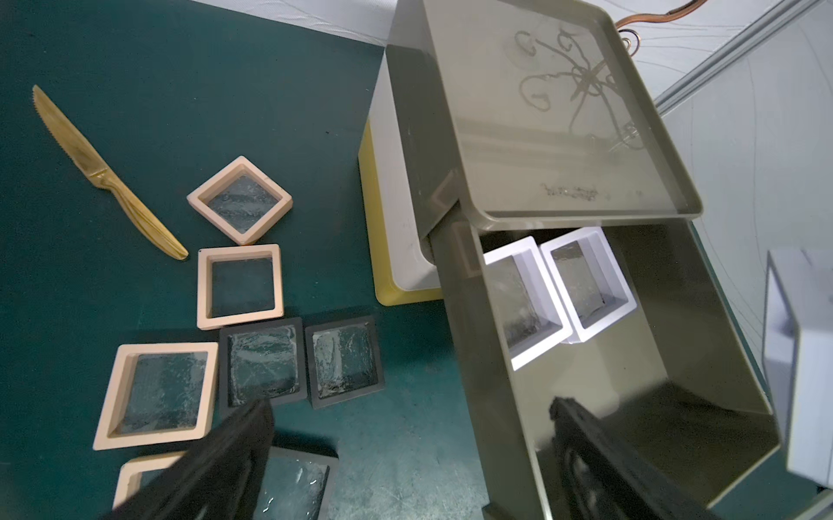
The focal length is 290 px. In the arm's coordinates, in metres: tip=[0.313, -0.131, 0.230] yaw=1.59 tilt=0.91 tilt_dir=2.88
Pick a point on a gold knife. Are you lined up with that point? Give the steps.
Gold knife: at (154, 233)
Where the gripper would land if lowered straight down: (341, 395)
Error right in the picture ~ -0.183 m
Error up in the picture ~ 0.133 m
Picture right, in the arm's axes = (cos(yaw), sin(yaw)) = (cos(1.59), sin(1.59)) = (-0.019, 1.000)
Picture up, in the arm's axes = (-sin(yaw), cos(yaw)) = (-1.000, -0.019)
Move = error right * picture right + error up * picture up = -0.183 * (-0.019, 1.000) + 0.133 * (-1.000, -0.019) = (-0.130, -0.186) m
New position = tip + move = (0.313, -0.131) + (-0.130, -0.186) = (0.183, -0.317) m
Length of the move = sqrt((-0.130)**2 + (-0.186)**2) = 0.227 m
Lined up (within 0.02 m)? 0.227 >= 0.02, so no
